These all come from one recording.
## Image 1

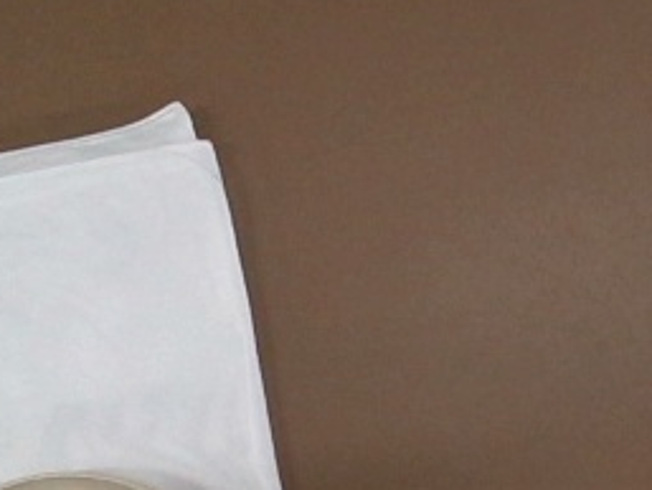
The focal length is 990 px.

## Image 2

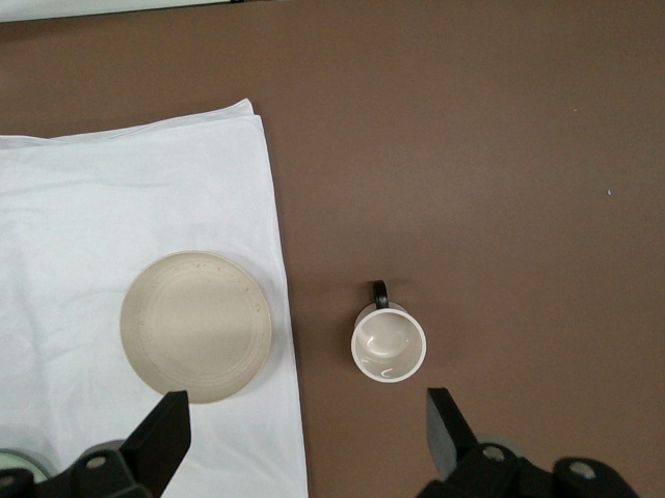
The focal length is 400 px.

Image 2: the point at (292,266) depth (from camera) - 0.603 m.
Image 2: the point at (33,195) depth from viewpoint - 0.616 m.
